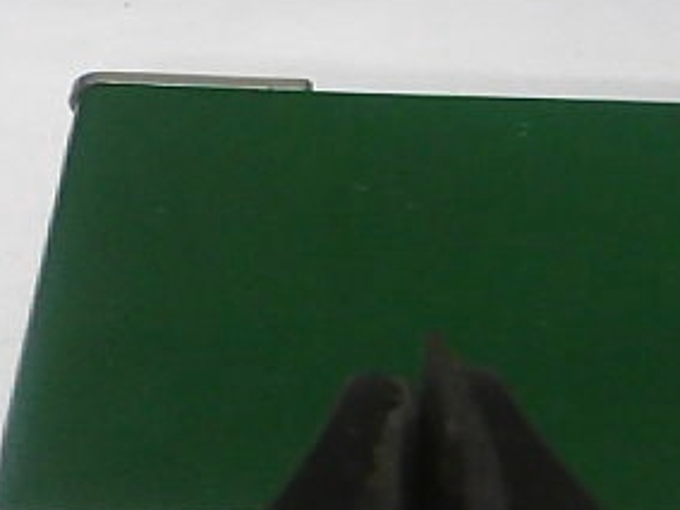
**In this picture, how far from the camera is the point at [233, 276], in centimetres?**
Approximately 35.8 centimetres

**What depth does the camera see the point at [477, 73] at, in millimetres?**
Approximately 497 millimetres

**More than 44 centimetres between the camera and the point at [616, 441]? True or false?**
False

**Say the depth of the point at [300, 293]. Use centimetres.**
Approximately 35.5 centimetres

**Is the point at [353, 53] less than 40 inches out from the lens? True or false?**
True

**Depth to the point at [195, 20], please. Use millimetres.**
Approximately 509 millimetres

